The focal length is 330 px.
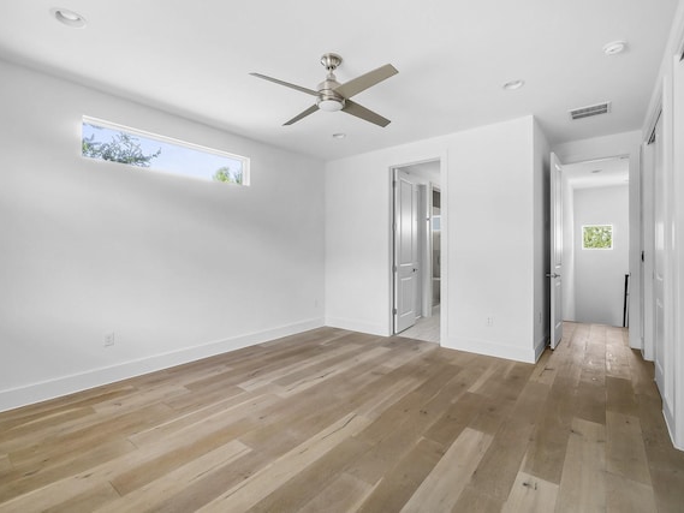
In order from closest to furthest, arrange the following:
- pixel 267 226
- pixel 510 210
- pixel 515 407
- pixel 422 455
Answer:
pixel 422 455 < pixel 515 407 < pixel 510 210 < pixel 267 226

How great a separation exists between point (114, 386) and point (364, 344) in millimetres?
2764

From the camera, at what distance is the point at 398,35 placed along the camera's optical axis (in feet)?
7.46

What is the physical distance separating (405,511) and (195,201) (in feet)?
11.5

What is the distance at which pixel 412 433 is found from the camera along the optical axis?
2.28 m

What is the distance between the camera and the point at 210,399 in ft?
9.30

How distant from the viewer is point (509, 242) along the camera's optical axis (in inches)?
150

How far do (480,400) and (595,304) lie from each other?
7282 millimetres

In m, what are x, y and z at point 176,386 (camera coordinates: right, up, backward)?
(-1.54, -1.21, -3.11)

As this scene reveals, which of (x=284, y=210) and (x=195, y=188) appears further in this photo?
(x=284, y=210)

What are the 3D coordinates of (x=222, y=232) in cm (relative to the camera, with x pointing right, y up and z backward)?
(-146, 29, -411)

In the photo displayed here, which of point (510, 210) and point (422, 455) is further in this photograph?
point (510, 210)

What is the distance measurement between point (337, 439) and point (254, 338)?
8.24 ft

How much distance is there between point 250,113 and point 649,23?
3290 mm

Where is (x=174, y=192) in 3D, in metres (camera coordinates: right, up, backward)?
(-1.82, 0.69, -3.66)

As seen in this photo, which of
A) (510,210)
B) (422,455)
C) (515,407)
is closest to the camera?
(422,455)

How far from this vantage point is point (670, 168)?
7.25ft

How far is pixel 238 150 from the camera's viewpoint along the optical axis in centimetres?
432

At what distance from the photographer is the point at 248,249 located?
4.39 metres

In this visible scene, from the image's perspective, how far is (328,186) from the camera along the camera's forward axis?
18.1ft

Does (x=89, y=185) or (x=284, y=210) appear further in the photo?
(x=284, y=210)

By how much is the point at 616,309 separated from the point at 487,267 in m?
6.21

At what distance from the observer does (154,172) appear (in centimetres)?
349
